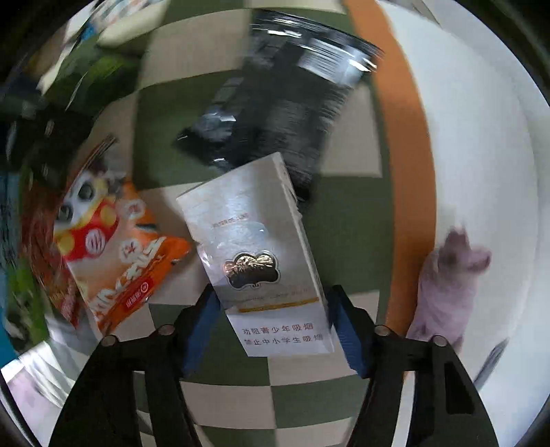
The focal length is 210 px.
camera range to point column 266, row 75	103 mm
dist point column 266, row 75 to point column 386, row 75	93 mm
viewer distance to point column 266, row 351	120 mm
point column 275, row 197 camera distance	94 mm
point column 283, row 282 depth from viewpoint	104 mm
